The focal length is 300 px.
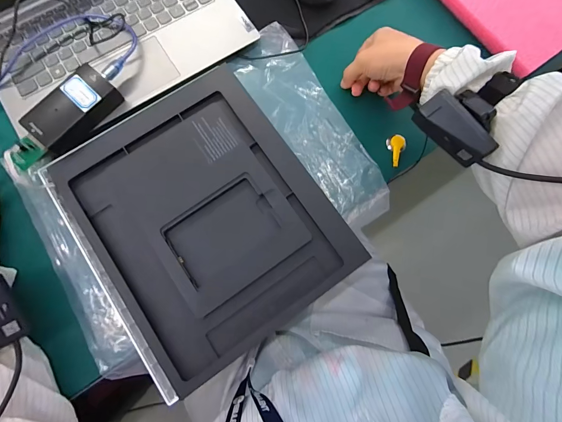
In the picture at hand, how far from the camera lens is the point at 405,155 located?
0.39 meters

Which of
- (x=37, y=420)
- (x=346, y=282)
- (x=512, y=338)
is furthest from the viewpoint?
(x=346, y=282)

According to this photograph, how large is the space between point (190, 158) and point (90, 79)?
5.79 inches

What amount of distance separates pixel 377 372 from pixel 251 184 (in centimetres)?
22.3

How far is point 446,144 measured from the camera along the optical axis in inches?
10.69

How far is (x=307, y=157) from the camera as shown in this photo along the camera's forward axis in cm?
37.8

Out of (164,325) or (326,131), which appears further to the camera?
(326,131)

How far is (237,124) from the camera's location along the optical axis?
352mm

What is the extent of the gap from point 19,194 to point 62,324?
166 millimetres

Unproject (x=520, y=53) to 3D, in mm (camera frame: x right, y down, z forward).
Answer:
(321, -213, 393)

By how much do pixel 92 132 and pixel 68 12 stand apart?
0.603ft

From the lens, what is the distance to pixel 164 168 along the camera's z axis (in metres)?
0.34

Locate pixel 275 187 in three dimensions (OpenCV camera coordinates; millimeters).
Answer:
(-7, -27, 339)

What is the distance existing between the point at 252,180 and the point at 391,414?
0.812ft

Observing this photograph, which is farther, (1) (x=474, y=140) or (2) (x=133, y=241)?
(2) (x=133, y=241)

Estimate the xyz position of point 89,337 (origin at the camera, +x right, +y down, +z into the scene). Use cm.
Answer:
(-21.6, 14.2, 33.6)

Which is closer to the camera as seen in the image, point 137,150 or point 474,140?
point 474,140

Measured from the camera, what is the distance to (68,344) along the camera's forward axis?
1.095ft

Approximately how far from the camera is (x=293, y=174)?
0.34m

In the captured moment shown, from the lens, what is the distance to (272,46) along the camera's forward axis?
39.5cm

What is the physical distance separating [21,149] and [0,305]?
172 mm

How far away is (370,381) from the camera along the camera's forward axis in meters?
0.26

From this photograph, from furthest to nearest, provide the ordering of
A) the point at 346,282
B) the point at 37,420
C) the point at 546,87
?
1. the point at 346,282
2. the point at 37,420
3. the point at 546,87
